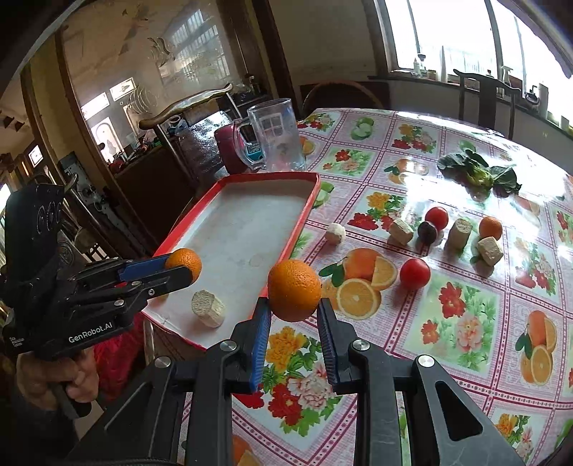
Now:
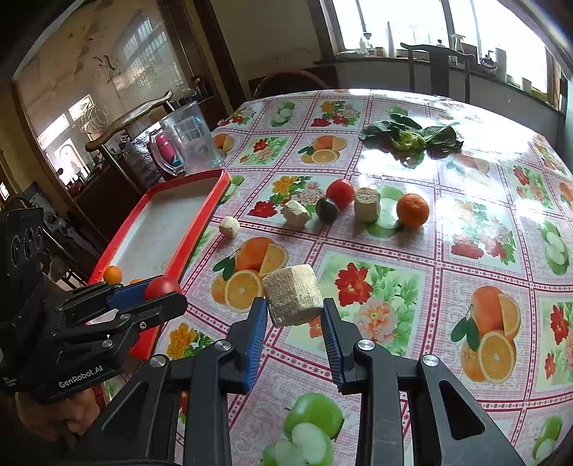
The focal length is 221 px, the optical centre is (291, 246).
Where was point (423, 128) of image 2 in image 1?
[489, 166]
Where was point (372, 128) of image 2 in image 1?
[449, 159]
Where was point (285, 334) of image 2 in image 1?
[402, 340]
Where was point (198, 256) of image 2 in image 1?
[299, 258]
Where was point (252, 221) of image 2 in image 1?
[355, 231]
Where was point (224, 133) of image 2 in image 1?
[303, 136]
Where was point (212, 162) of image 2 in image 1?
[293, 164]
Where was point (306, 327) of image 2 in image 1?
[419, 334]
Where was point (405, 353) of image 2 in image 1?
[487, 357]
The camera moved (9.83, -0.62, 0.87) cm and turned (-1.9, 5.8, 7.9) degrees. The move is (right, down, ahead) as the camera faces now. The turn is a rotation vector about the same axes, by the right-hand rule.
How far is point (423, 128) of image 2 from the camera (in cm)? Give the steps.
In image 1: (489, 166)
Lens distortion: too large to triangulate
Depth ≈ 30.5 cm
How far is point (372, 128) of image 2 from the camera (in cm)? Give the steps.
In image 1: (449, 159)
Lens distortion: too large to triangulate
Depth ≈ 32.9 cm
